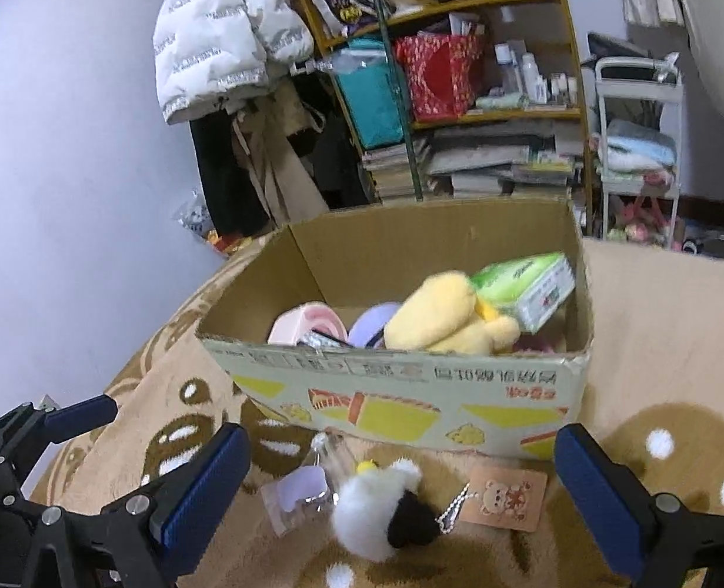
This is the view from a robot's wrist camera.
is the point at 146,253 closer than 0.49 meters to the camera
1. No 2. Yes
1. No
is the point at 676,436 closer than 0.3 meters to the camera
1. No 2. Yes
2. Yes
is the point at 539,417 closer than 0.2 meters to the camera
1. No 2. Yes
2. Yes
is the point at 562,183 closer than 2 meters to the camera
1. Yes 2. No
1. Yes
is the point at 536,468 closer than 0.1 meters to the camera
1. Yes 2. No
2. No
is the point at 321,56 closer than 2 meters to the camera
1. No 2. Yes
2. Yes
